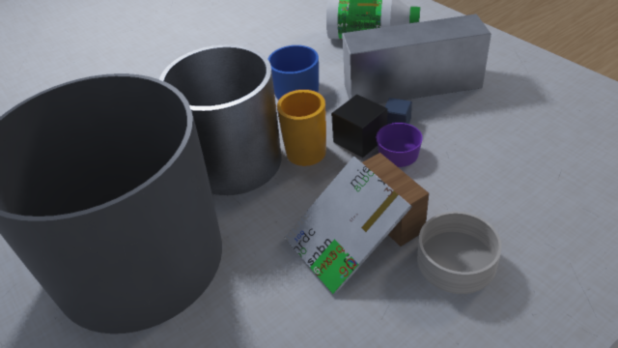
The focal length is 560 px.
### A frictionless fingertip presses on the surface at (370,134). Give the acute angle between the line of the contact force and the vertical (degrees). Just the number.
90

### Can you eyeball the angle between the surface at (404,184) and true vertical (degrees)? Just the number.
90

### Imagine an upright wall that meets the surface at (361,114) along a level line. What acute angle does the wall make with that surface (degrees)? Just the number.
90

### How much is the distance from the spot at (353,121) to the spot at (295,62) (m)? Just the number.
0.160

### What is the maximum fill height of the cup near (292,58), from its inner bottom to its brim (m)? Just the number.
0.040

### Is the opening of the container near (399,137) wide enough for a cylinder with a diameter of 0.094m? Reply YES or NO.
NO.

